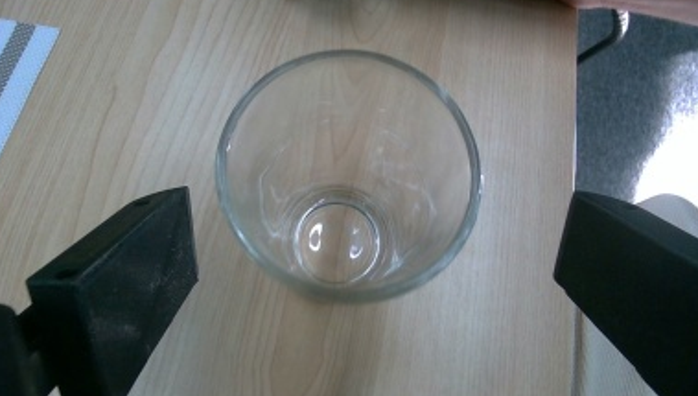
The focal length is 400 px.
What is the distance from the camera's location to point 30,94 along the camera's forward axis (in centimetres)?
21.2

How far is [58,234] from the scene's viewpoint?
0.19m

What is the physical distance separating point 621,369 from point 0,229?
32.3cm

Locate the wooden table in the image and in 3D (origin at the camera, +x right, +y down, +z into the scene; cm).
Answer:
(426, 28), at (4.6, -10.1, 23.8)

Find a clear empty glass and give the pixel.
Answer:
(349, 174)

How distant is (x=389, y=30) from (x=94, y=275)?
21.7cm

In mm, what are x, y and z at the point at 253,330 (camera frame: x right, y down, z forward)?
(-45, 62, 186)

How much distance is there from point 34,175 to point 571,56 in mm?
307

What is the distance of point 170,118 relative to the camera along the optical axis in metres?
0.21

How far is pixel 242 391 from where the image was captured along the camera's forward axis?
0.18 meters

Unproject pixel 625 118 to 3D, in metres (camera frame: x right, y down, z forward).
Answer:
(0.631, -0.181, 0.922)

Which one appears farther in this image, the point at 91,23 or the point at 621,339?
the point at 91,23

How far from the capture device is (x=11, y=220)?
193 mm

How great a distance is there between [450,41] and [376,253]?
135mm

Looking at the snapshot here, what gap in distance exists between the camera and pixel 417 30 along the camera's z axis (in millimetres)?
238

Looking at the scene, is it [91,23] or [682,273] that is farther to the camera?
[91,23]

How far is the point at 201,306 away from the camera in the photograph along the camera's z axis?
18.8 cm

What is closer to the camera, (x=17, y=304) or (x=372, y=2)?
(x=17, y=304)

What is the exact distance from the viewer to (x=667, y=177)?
2.931ft
